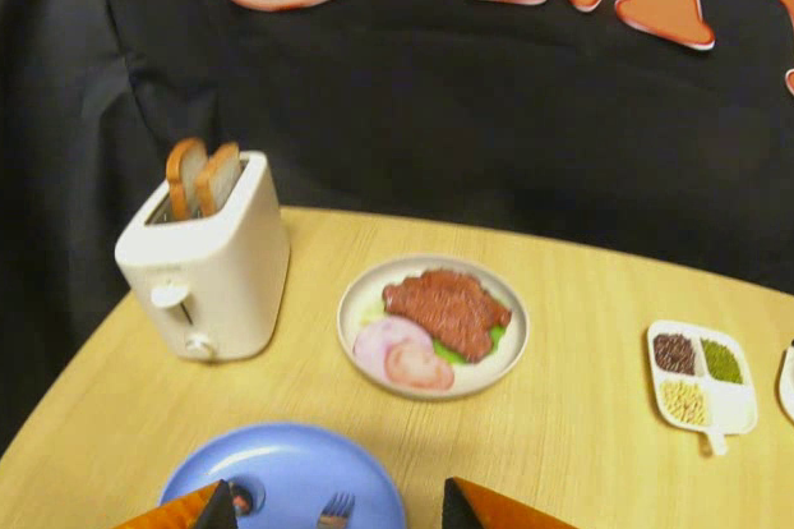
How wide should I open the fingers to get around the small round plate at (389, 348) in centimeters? 21
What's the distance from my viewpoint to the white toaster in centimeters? 33
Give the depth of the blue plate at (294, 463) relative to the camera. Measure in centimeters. 34
